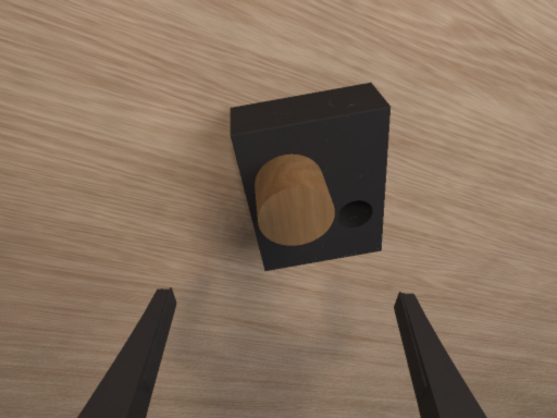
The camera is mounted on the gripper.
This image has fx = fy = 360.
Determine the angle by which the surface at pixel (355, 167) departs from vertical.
90°
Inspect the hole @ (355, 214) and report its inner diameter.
2 cm
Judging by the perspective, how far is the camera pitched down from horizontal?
50°
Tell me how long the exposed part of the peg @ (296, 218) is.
3 cm
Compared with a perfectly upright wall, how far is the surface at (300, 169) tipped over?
0°
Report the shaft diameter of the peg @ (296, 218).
4 cm
